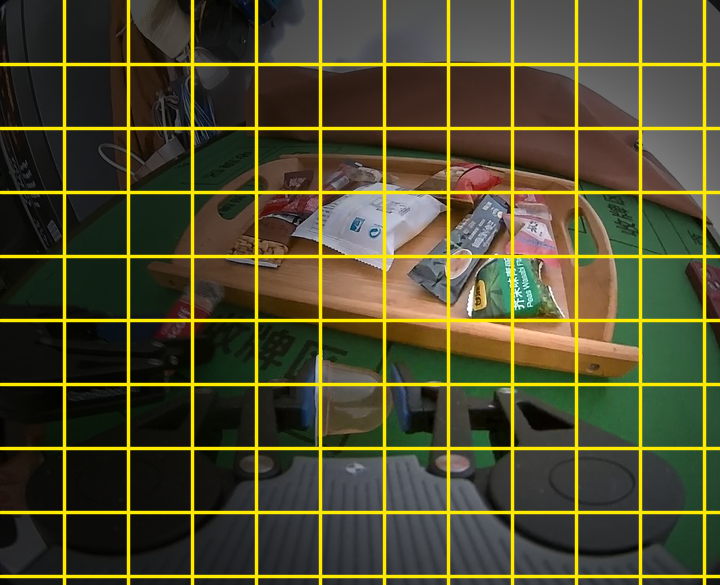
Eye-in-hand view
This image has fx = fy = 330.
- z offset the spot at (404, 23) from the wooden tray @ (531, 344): 575 mm
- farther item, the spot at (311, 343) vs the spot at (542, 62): The spot at (542, 62)
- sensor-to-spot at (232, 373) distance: 208 mm
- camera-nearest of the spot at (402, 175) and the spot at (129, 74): The spot at (402, 175)
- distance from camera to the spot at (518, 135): 421 mm
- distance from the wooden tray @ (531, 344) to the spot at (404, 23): 978 mm
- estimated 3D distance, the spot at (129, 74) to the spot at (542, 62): 1233 mm
